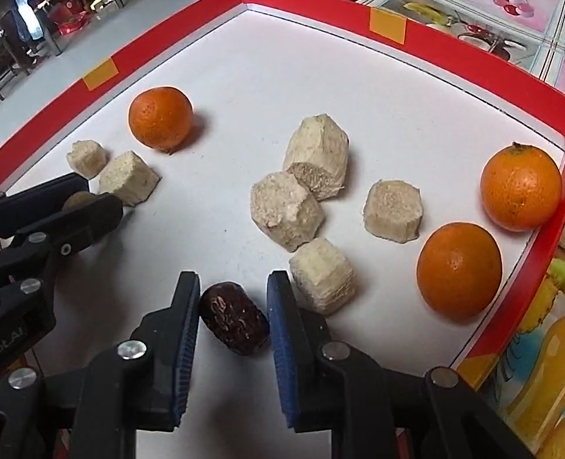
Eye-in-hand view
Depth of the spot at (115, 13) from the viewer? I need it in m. About 2.799 meters.
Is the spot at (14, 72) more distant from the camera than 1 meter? yes
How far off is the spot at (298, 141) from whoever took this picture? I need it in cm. Looks like 14.1 centimeters.
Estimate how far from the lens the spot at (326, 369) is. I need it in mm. I'd estimate 80 millimeters.
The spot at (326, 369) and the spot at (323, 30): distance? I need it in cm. Close to 21.7 centimeters.
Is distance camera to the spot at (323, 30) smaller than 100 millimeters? no
